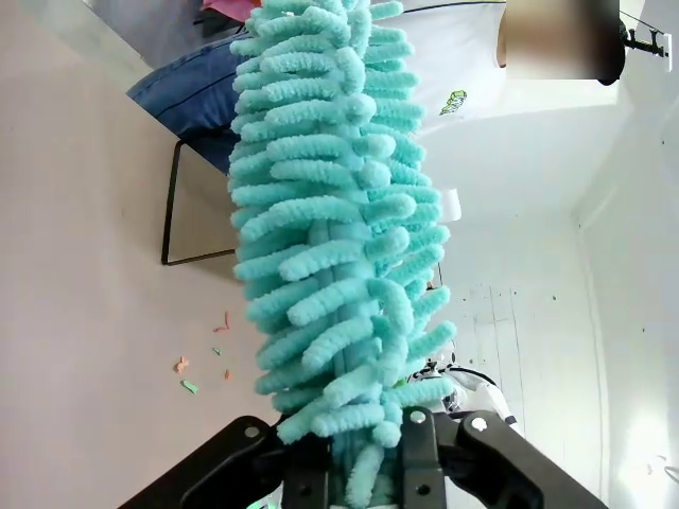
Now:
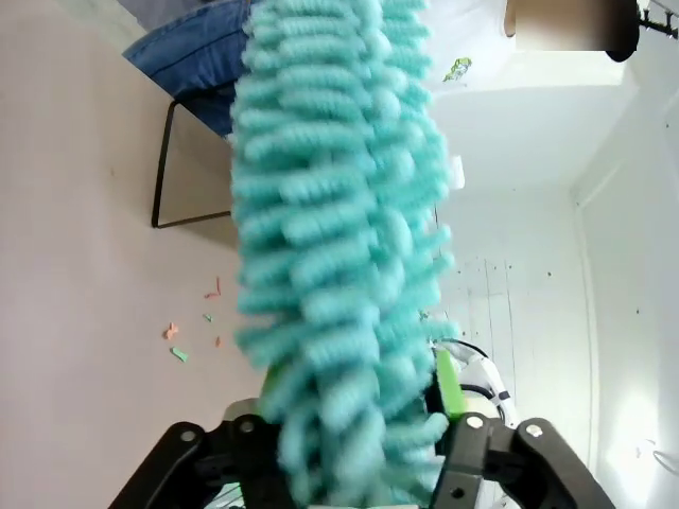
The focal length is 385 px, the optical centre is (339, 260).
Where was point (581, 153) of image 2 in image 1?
[581, 175]
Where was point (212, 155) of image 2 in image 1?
[218, 193]
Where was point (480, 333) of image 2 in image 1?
[487, 360]
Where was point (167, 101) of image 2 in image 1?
[173, 140]
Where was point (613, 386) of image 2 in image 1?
[622, 405]
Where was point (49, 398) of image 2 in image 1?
[65, 427]
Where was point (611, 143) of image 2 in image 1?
[610, 164]
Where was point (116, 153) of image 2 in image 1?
[126, 193]
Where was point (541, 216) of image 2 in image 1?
[544, 241]
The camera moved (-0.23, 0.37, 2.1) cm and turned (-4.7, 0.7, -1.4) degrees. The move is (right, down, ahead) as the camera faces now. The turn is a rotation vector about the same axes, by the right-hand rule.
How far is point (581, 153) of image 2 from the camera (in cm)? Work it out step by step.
Match in image 1: (581, 175)
Lens distortion: too large to triangulate
Depth ≈ 282.1 cm
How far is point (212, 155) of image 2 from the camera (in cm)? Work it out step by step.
Match in image 1: (218, 193)
Lens distortion: too large to triangulate
Depth ≈ 64.1 cm
